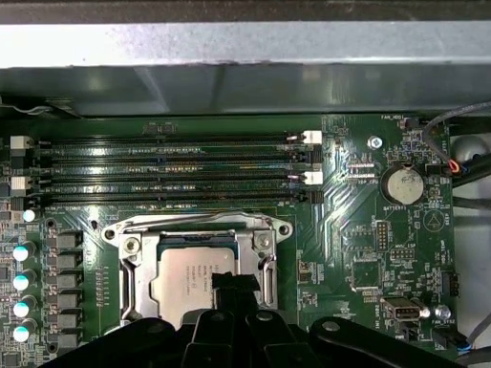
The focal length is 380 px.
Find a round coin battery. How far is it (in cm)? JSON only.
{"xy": [401, 187], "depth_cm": 20.2}
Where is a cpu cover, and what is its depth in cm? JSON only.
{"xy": [264, 245], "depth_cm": 20.0}
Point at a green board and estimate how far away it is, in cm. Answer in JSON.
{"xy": [354, 234], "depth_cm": 20.7}
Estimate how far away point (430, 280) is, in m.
0.208
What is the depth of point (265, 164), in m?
0.205
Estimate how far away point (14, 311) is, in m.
0.193
